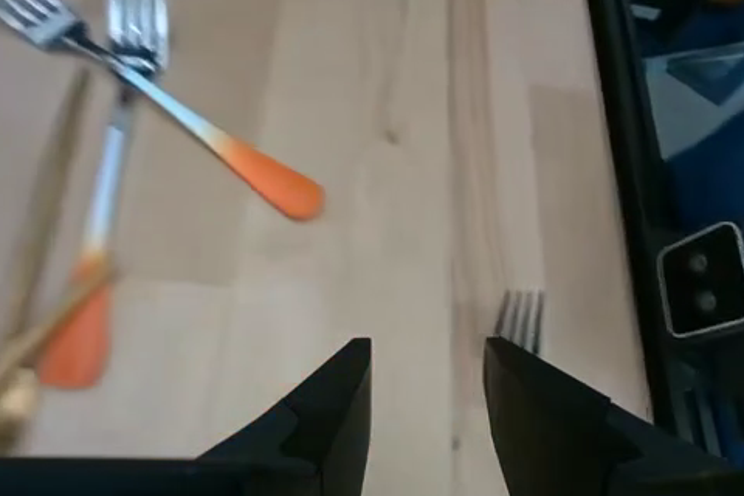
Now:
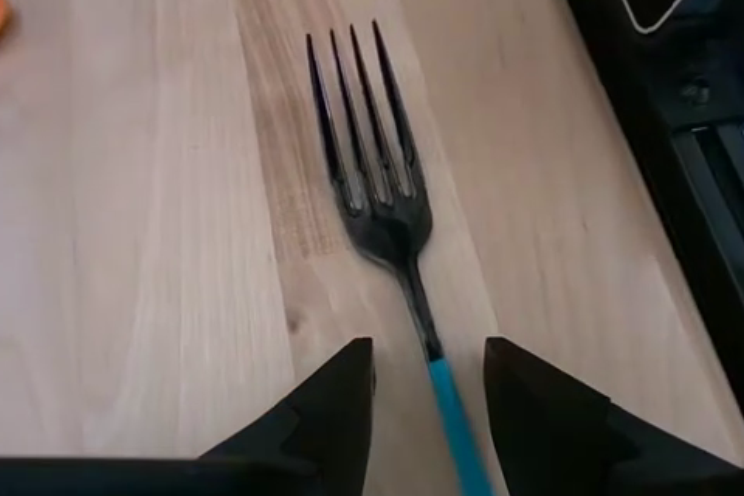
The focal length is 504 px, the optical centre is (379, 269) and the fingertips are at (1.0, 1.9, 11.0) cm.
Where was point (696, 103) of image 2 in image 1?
[687, 374]
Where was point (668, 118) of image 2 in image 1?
[672, 379]
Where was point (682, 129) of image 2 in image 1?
[678, 388]
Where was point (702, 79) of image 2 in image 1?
[693, 364]
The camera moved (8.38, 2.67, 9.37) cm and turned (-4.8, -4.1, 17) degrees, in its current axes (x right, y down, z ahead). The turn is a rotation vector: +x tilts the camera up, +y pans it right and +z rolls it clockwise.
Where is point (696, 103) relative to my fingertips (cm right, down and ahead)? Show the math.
In image 1: (687, 374)
Lens distortion: small
With the camera's turn undone = (687, 374) rotated by (4.8, 4.1, -17) degrees = (748, 232)
Shift in y = 232 − 103 = 129 px
Pixels from centre = 232 − 269 = -37 px
Depth = (focal length × move down − pixels from centre × move ahead) ÷ shift = (504 × 2.67 − (-37) × 9.37) ÷ 129 = (1345.68 − (-346.69)) ÷ 129 = 1692.37 ÷ 129 = 13.1 cm
Right of the camera = (x − centre x) × depth ÷ focal length = (696 − 379) × 13.1 ÷ 504 = 8.2 cm
Down from the camera = (y − centre y) × depth ÷ focal length = (103 − 269) × 13.1 ÷ 504 = -4.3 cm
From the fingertips = (right, down, depth) − fingertips = (8.2, -4.3, 13.1) − (1.0, 1.9, 11.0) = (7.2, -6.2, 2.1) cm
Would the fingertips close on that exact spot? no
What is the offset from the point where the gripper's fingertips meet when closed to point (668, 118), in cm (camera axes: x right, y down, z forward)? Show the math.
In image 1: (672, 379)
Lens distortion: small
With the camera's turn undone = (672, 379) rotated by (4.8, 4.1, -17) degrees = (734, 241)
Shift in y = 241 − 118 = 123 px
Pixels from centre = 241 − 269 = -28 px
Depth = (focal length × move down − pixels from centre × move ahead) ÷ shift = (504 × 2.67 − (-28) × 9.37) ÷ 123 = (1345.68 − (-262.36)) ÷ 123 = 1608.04 ÷ 123 = 13.1 cm
Right of the camera = (x − centre x) × depth ÷ focal length = (668 − 379) × 13.1 ÷ 504 = 7.5 cm
Down from the camera = (y − centre y) × depth ÷ focal length = (118 − 269) × 13.1 ÷ 504 = -3.9 cm
From the fingertips = (right, down, depth) − fingertips = (7.5, -3.9, 13.1) − (1.0, 1.9, 11.0) = (6.5, -5.8, 2.1) cm
Would the fingertips close on that exact spot? no
